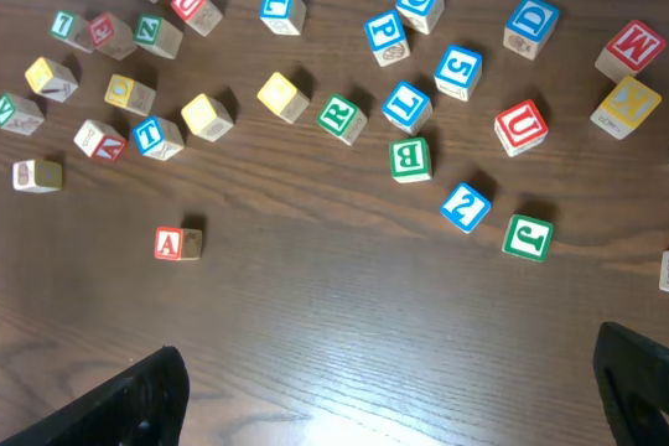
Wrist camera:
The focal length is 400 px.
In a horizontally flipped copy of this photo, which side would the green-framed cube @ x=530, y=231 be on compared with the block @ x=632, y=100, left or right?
Right.
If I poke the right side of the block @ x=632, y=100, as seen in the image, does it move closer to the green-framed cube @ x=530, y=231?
Yes.
